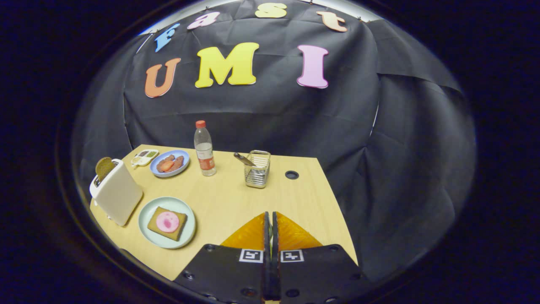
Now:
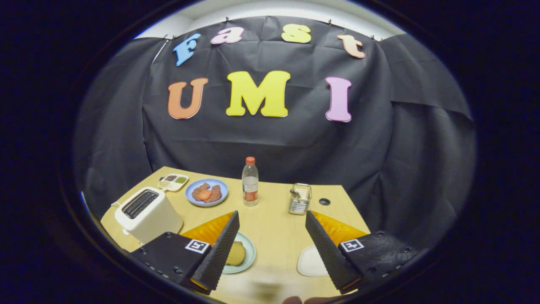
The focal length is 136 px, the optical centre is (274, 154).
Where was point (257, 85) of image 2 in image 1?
[225, 57]
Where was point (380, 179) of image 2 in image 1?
[366, 156]
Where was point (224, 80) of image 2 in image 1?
[194, 56]
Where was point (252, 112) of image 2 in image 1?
[219, 82]
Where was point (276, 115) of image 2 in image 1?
[243, 83]
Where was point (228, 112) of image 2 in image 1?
[196, 85]
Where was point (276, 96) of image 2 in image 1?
[244, 65]
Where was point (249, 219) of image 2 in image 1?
[201, 190]
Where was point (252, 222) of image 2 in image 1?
[204, 193]
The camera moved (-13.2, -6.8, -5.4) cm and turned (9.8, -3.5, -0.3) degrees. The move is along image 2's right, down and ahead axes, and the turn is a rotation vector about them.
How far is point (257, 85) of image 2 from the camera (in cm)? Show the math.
Match in image 1: (225, 57)
Lens distortion: too large to triangulate
Depth by eye ≈ 68.0 cm
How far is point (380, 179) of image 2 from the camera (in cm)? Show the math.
Match in image 1: (366, 156)
Lens distortion: too large to triangulate
Depth by eye ≈ 73.9 cm
